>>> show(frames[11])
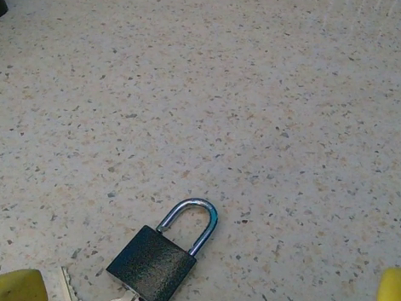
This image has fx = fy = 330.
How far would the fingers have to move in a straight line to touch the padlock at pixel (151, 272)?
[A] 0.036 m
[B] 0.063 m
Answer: B
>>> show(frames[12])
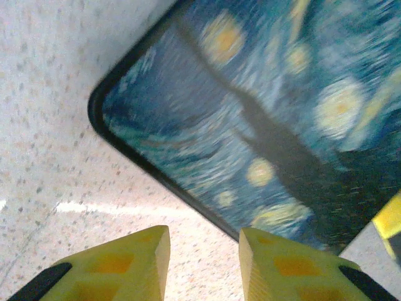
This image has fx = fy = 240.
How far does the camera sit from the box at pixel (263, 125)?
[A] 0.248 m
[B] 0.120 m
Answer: B
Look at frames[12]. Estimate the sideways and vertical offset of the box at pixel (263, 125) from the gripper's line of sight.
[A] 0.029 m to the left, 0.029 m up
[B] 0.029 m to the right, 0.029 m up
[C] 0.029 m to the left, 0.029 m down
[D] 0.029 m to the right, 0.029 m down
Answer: B
